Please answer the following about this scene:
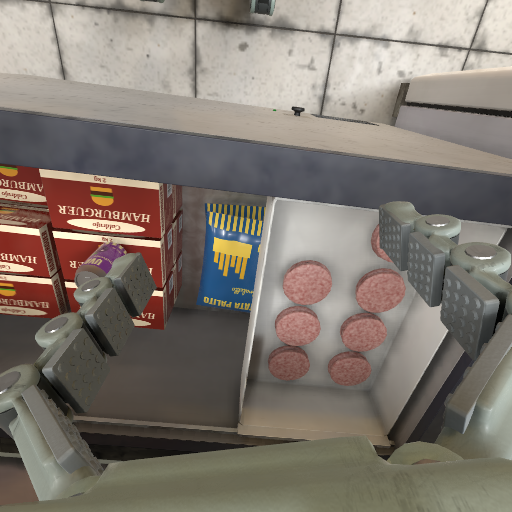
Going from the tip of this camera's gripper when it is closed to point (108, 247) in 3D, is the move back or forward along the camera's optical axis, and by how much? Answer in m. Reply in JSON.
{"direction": "forward", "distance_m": 0.502}

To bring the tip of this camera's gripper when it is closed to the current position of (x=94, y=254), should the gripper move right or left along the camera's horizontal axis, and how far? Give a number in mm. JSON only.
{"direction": "left", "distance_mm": 337}

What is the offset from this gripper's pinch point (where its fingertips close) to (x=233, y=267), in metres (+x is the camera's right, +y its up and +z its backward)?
(-0.060, -0.034, -0.632)

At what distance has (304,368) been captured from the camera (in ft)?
2.451

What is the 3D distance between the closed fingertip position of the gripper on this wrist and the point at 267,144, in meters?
0.233

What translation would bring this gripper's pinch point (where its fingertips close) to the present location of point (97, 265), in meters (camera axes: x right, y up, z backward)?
(-0.314, -0.022, -0.442)

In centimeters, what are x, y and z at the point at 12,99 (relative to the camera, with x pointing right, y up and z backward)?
(-33.6, 21.6, -41.5)

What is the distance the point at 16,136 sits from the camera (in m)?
0.340

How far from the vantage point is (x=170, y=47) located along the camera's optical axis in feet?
3.386

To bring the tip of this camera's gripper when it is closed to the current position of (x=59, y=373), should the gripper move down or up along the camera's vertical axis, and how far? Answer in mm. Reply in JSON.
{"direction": "down", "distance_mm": 39}

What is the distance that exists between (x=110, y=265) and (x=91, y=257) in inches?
1.60

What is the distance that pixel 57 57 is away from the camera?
3.439 feet

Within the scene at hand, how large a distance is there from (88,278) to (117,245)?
10.9 centimetres

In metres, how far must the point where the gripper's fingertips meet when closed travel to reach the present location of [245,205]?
0.733

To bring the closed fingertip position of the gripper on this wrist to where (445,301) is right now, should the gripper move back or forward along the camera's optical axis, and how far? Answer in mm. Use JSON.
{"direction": "back", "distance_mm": 56}

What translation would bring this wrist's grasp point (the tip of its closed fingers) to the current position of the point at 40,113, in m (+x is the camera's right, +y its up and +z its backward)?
(-0.245, 0.158, -0.190)

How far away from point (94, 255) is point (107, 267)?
43 millimetres

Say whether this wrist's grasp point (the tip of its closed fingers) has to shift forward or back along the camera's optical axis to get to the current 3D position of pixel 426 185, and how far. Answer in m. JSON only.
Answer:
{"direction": "forward", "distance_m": 0.214}

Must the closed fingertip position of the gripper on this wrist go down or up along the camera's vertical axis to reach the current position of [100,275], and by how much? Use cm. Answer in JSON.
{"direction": "down", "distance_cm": 4.2}

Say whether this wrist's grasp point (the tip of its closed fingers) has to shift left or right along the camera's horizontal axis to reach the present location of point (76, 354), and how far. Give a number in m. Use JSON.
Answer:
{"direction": "left", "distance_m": 0.061}
